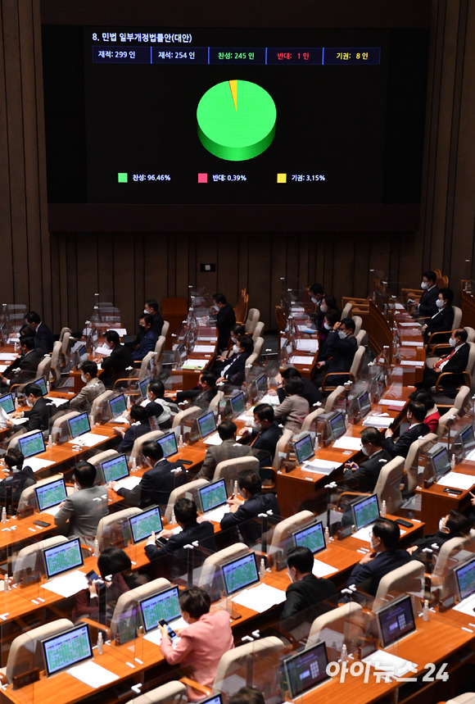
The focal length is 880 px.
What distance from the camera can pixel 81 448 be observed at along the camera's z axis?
315 inches

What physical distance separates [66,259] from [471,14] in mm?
7311

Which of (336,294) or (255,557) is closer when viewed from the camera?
(255,557)

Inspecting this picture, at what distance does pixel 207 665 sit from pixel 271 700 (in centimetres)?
41

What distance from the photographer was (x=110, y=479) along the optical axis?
7219 millimetres

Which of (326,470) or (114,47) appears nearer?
(326,470)

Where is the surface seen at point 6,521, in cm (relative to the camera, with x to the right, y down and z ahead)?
(-174, 128, 664)

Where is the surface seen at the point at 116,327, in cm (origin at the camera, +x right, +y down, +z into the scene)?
(-164, -33, 1194)

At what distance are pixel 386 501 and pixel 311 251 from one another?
8.01 metres

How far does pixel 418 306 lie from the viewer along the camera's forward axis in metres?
12.5

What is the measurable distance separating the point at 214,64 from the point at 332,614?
10.00 meters

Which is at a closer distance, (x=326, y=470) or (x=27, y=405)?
(x=326, y=470)

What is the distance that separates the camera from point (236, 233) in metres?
14.0

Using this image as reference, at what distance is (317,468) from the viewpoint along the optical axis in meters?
7.45

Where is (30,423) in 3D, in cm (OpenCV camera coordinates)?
(-203, 70, 863)

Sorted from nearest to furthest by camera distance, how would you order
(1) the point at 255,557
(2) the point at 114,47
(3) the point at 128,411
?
(1) the point at 255,557, (3) the point at 128,411, (2) the point at 114,47

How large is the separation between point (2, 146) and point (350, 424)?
8051 mm

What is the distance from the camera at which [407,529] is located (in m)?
6.35

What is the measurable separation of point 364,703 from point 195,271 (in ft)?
33.9

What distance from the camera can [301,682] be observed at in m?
4.44

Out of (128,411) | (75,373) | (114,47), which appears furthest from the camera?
(114,47)

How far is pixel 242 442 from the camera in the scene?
27.3 feet

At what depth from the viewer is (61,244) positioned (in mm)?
13938
